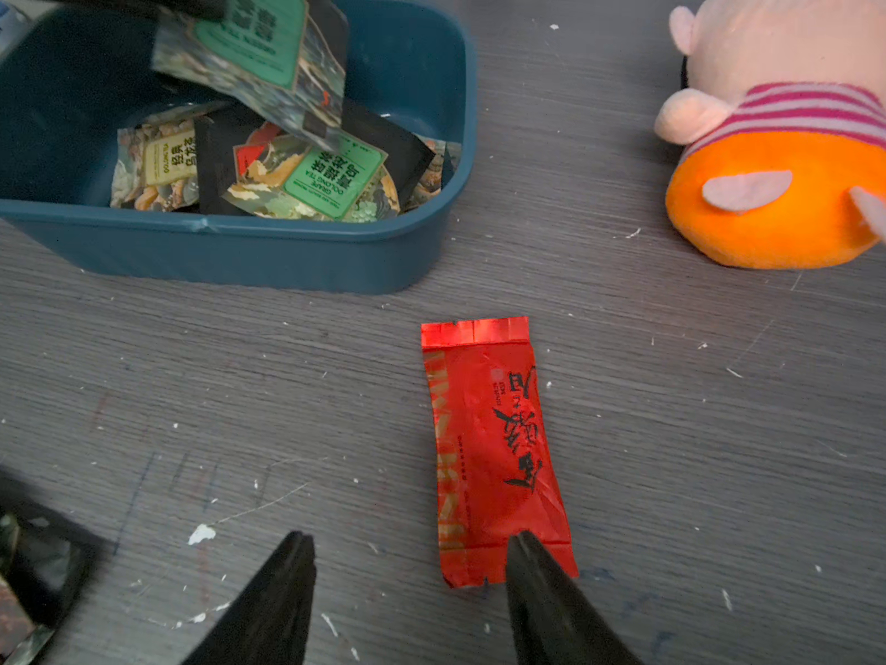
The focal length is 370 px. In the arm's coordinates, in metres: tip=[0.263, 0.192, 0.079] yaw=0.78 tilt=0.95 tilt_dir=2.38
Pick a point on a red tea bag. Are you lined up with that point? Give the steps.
Red tea bag: pixel (491, 449)
Where the gripper would land if lowered straight down: (427, 546)
Offset right in the picture ~ 0.028 m
Offset up in the picture ~ 0.034 m
Picture right, in the arm's axes = (cos(yaw), sin(yaw)) = (cos(0.78), sin(0.78)) = (0.711, 0.703)
Picture up, in the arm's axes = (-sin(yaw), cos(yaw)) = (-0.703, 0.711)
Move = offset right * picture right + offset up * picture up = 0.028 * (0.711, 0.703) + 0.034 * (-0.703, 0.711) = (-0.004, 0.044) m
Goal = tip + move = (0.263, 0.192) + (-0.004, 0.044) = (0.259, 0.236) m
Distance to move = sqrt((-0.004)**2 + 0.044**2) = 0.044 m
Lined up (within 0.02 m)? 0.044 >= 0.02, so no
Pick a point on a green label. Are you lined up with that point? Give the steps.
Green label: pixel (255, 40)
Where the gripper would land if lowered straight down: (427, 546)
Offset right in the picture ~ -0.064 m
Offset up in the picture ~ 0.162 m
Picture right, in the arm's axes = (cos(yaw), sin(yaw)) = (cos(0.78), sin(0.78)) = (0.711, 0.703)
Picture up, in the arm's axes = (-sin(yaw), cos(yaw)) = (-0.703, 0.711)
Move = offset right * picture right + offset up * picture up = -0.064 * (0.711, 0.703) + 0.162 * (-0.703, 0.711) = (-0.159, 0.070) m
Goal = tip + move = (0.263, 0.192) + (-0.159, 0.070) = (0.104, 0.262) m
Distance to move = sqrt((-0.159)**2 + 0.070**2) = 0.174 m
Lined up (within 0.02 m)? 0.174 >= 0.02, so no
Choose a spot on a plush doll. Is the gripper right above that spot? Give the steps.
Plush doll: pixel (789, 161)
Where the gripper would land if lowered straight down: (427, 546)
Offset right in the picture ~ 0.166 m
Offset up in the picture ~ 0.144 m
Picture right, in the arm's axes = (cos(yaw), sin(yaw)) = (cos(0.78), sin(0.78)) = (0.711, 0.703)
Picture up, in the arm's axes = (-sin(yaw), cos(yaw)) = (-0.703, 0.711)
Move = offset right * picture right + offset up * picture up = 0.166 * (0.711, 0.703) + 0.144 * (-0.703, 0.711) = (0.017, 0.219) m
Goal = tip + move = (0.263, 0.192) + (0.017, 0.219) = (0.280, 0.411) m
Distance to move = sqrt(0.017**2 + 0.219**2) = 0.220 m
Lined up (within 0.02 m)? 0.220 >= 0.02, so no
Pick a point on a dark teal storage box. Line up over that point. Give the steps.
Dark teal storage box: pixel (226, 252)
Where the gripper would land if lowered straight down: (427, 546)
Offset right in the picture ~ -0.088 m
Offset up in the picture ~ 0.108 m
Picture right, in the arm's axes = (cos(yaw), sin(yaw)) = (cos(0.78), sin(0.78)) = (0.711, 0.703)
Picture up, in the arm's axes = (-sin(yaw), cos(yaw)) = (-0.703, 0.711)
Move = offset right * picture right + offset up * picture up = -0.088 * (0.711, 0.703) + 0.108 * (-0.703, 0.711) = (-0.138, 0.015) m
Goal = tip + move = (0.263, 0.192) + (-0.138, 0.015) = (0.125, 0.207) m
Distance to move = sqrt((-0.138)**2 + 0.015**2) = 0.139 m
Lined up before the move (within 0.02 m)? 0.139 >= 0.02, so no
